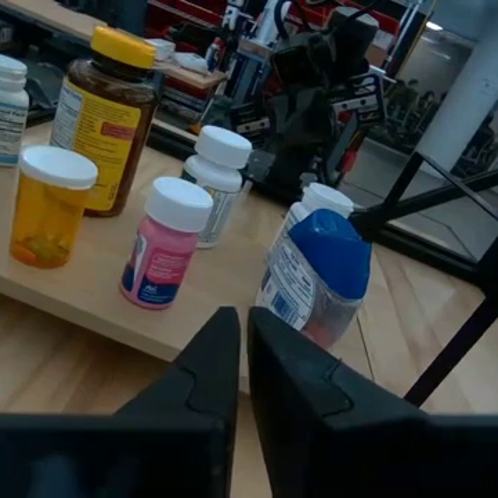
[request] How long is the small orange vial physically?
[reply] 7.6cm.
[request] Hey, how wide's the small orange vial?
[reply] 3.9cm.
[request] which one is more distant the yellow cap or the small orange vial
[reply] The yellow cap.
